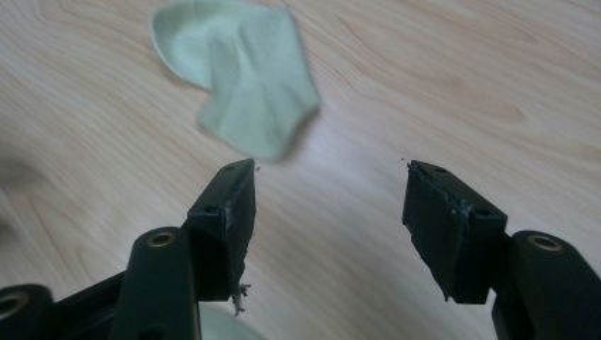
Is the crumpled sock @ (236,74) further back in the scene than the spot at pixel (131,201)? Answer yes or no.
Yes

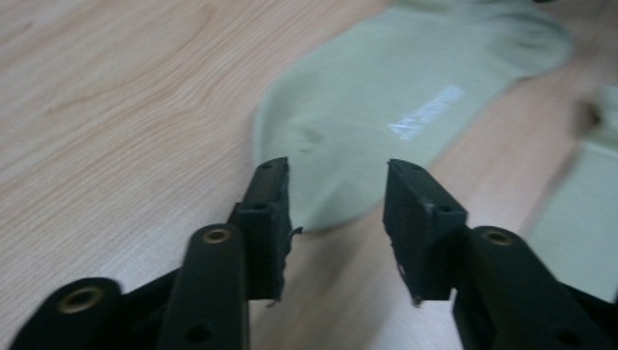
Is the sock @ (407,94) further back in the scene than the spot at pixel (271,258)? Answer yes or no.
Yes

